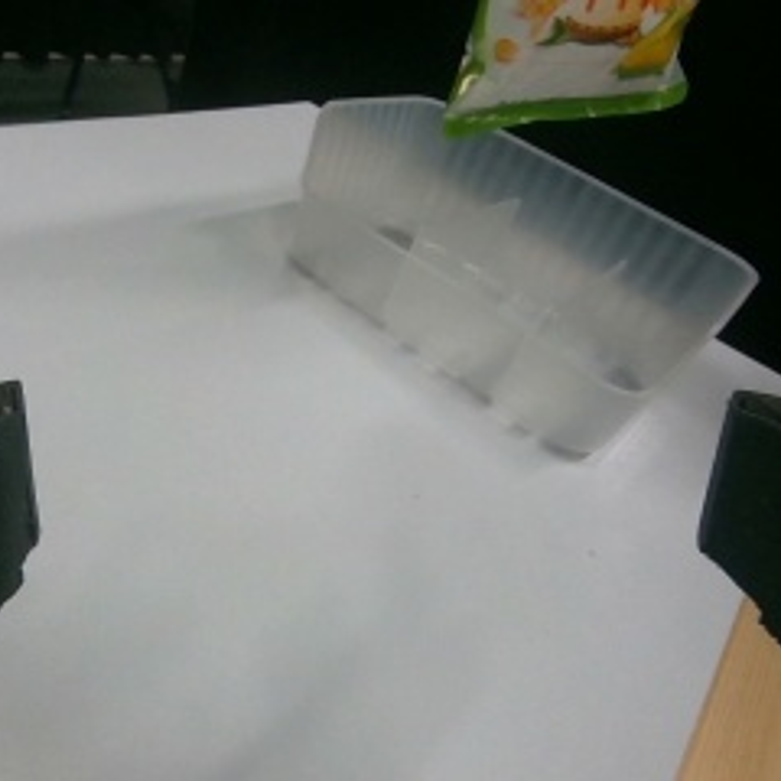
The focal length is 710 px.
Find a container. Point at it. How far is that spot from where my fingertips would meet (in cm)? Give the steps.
Where the fingertips would meet: at (363, 438), depth ≈ 11.4 cm
Container: at (545, 287), depth ≈ 46.2 cm
Ahead = object depth − fingertip depth = 46.2 − 11.4 = 34.8 cm
Right of the fingertips ≈ 14.9 cm
Down from the fingertips ≈ -7.5 cm
Distance = √(ahead² + right² + down²) = √(34.8² + 14.9² + (-7.5)²) = 38.6 cm
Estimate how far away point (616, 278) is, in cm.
43.1
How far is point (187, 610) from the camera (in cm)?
23.4
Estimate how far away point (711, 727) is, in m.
0.259
